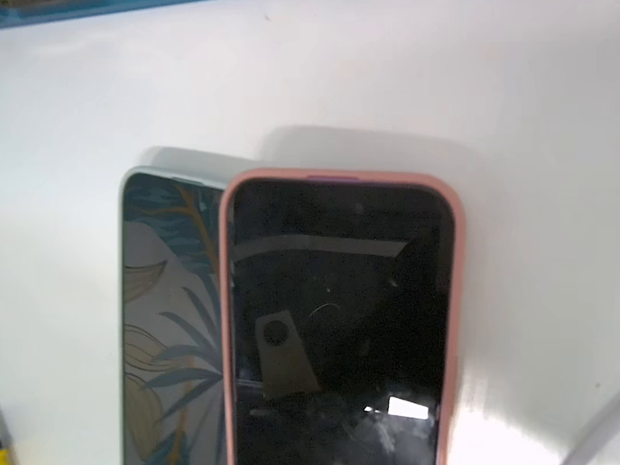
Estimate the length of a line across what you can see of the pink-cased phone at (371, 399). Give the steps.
Real span ≈ 7.7 cm
Edges: (224, 394), (455, 402)
Apparent span = √((455 − 224)² + (402 − 394)²) = 231 px
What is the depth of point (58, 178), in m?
0.18
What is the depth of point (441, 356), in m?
0.11
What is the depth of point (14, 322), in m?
0.22
